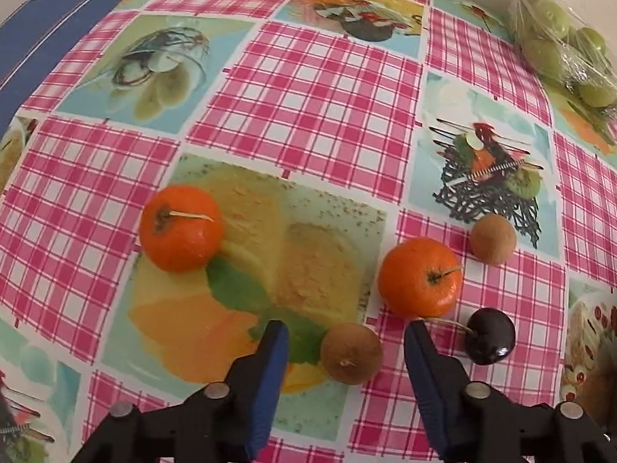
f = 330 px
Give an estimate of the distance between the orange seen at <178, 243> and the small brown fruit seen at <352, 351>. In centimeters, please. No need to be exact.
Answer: Approximately 8 centimeters.
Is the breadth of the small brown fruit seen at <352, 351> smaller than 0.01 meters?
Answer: Nope.
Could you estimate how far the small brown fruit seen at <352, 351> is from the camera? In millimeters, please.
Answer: Approximately 120 millimeters.
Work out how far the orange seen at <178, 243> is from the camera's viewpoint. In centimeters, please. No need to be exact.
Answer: Approximately 11 centimeters.
